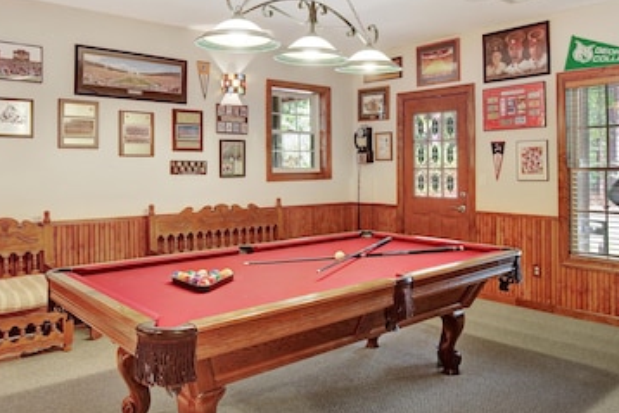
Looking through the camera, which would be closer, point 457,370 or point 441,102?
point 457,370

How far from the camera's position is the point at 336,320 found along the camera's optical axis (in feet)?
8.09

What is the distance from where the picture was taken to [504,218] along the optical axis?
18.0 feet

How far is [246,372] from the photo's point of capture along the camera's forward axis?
2405mm

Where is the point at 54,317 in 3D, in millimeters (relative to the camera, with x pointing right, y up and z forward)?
(-1847, -791, 3913)

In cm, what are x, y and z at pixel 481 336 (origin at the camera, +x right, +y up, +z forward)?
(137, -103, 449)

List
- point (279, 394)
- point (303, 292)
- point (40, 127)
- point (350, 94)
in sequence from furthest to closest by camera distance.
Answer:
point (350, 94), point (40, 127), point (279, 394), point (303, 292)

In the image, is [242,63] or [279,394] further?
[242,63]

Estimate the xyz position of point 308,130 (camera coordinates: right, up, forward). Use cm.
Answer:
(-2, 94, 653)

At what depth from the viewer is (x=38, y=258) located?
14.2 feet

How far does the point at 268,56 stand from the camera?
579 cm

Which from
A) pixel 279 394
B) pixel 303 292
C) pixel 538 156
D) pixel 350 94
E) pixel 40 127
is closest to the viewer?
pixel 303 292

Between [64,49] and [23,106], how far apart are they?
611 mm

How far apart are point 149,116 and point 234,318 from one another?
11.2 ft

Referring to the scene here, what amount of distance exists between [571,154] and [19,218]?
4.81 metres

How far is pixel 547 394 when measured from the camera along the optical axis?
3.34m

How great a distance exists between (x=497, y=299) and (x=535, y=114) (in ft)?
6.14

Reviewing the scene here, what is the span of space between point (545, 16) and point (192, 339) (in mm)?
4606

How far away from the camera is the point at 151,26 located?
499 centimetres

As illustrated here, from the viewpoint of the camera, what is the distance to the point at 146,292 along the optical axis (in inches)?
102

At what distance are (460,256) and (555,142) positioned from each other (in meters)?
2.22

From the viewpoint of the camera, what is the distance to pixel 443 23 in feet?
17.3

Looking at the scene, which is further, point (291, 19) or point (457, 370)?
point (291, 19)
